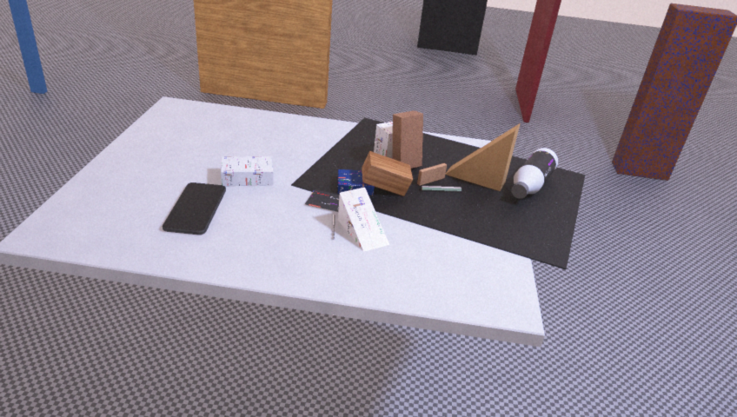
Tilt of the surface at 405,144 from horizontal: 79 degrees
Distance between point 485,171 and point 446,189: 9 cm
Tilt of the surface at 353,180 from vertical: 90 degrees
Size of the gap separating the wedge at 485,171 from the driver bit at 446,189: 4 cm
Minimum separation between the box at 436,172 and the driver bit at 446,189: 1 cm
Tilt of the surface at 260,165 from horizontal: 0 degrees
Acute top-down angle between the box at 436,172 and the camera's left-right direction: 35 degrees
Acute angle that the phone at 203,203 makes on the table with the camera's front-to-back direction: 1 degree
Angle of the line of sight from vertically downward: 57 degrees
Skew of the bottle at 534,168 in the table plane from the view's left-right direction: 58 degrees
